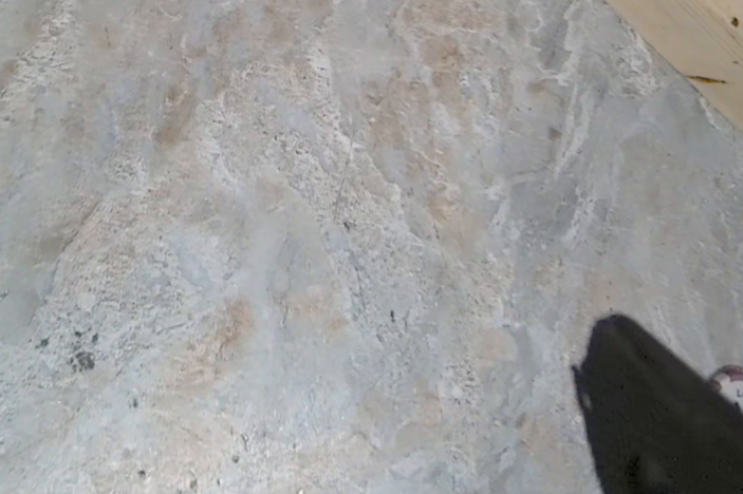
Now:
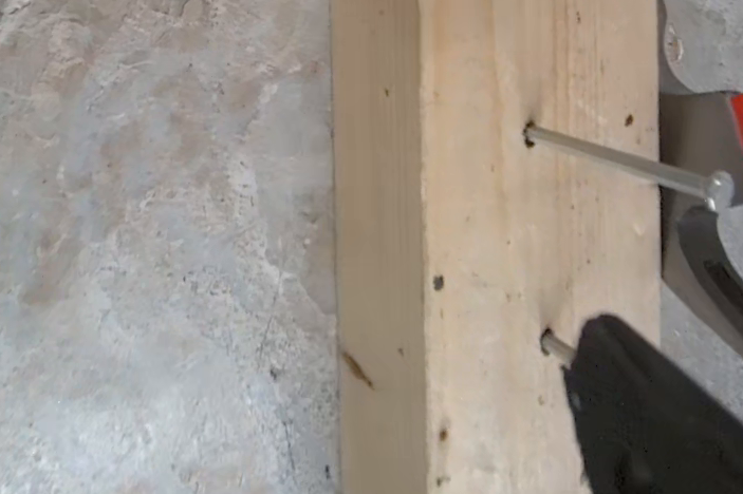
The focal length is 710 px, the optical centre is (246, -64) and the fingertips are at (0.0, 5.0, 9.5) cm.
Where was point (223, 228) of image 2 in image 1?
[305, 100]
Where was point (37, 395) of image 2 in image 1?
[165, 214]
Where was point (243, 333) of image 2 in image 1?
[322, 188]
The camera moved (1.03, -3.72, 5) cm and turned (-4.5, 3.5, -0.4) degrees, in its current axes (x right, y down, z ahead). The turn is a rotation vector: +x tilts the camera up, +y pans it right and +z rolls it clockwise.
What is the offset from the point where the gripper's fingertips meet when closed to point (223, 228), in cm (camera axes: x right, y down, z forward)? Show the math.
Match in image 1: (305, 100)
Lens distortion: small
With the camera's turn undone = (305, 100) rotated by (4.5, -3.5, 0.4) degrees = (260, 42)
Shift in y = 42 - 228 = -186 px
Pixels from centre = 42 - (-64) = 106 px
Depth = (focal length * move down - pixels from centre * move ahead) / shift = (710 * (-3.72) - 106 * 5) / (-186) = (-2641.2 - 530) / (-186) = -3171.2 / (-186) = 17.0 cm
Right of the camera ≈ -0.5 cm
Down from the camera ≈ 6.5 cm
Offset = (right, down, depth) - fingertips = (-0.5, 6.5, 17.0) - (0.0, 5.0, 9.5) = (-0.5, 1.5, 7.5) cm
Between the fingers? no
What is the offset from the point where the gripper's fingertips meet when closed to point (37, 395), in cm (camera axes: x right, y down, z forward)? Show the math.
Match in image 1: (165, 214)
Lens distortion: small
With the camera's turn undone = (165, 214) rotated by (4.5, -3.5, 0.4) degrees = (122, 153)
Shift in y = 153 - 395 = -242 px
Pixels from centre = 153 - (-64) = 217 px
Depth = (focal length * move down - pixels from centre * move ahead) / shift = (710 * (-3.72) - 217 * 5) / (-242) = (-2641.2 - 1085) / (-242) = -3726.2 / (-242) = 15.4 cm
Right of the camera ≈ -4.5 cm
Down from the camera ≈ 9.3 cm
Offset = (right, down, depth) - fingertips = (-4.5, 9.3, 15.4) - (0.0, 5.0, 9.5) = (-4.5, 4.3, 5.9) cm
Between the fingers? no
